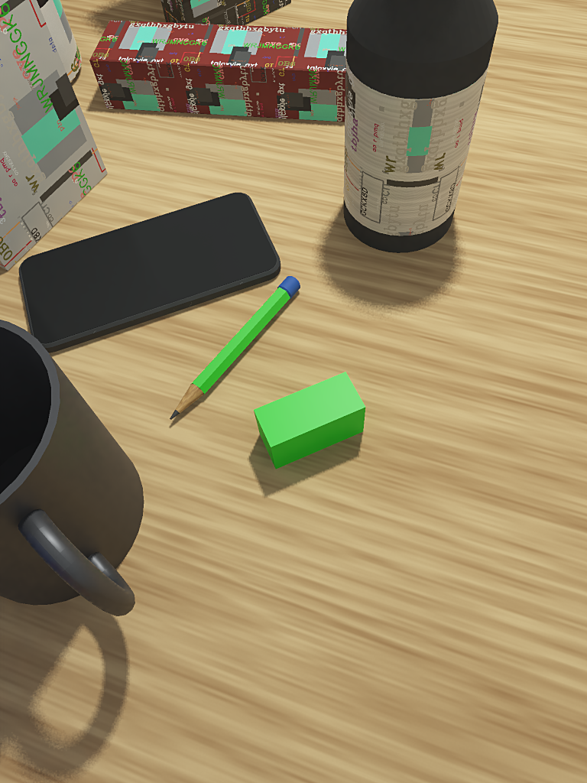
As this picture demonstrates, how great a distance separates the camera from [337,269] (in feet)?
1.212

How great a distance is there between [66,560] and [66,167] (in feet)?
0.913

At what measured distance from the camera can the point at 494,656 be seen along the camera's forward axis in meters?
0.263

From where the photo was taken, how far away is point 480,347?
1.107ft

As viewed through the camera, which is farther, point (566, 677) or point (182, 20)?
point (182, 20)

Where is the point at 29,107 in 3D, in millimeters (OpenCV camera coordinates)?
(-148, -160, 345)

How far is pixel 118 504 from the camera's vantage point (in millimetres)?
270

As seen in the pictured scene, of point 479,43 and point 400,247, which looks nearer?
point 479,43

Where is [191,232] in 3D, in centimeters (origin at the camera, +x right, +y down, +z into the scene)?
(-6.3, -9.9, 38.0)

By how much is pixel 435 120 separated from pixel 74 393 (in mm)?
207

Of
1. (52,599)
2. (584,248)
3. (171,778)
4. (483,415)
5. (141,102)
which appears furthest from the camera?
(141,102)

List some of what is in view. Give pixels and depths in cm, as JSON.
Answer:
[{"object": "block", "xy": [310, 420], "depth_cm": 29.1}, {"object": "pencil", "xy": [238, 343], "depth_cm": 33.7}]

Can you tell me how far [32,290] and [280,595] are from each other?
230 millimetres

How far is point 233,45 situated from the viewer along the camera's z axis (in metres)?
0.418

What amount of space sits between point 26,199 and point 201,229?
10.6 centimetres

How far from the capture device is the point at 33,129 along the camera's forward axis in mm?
353

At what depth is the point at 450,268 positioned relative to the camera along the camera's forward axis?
36.5cm

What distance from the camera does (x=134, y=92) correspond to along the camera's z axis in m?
0.438
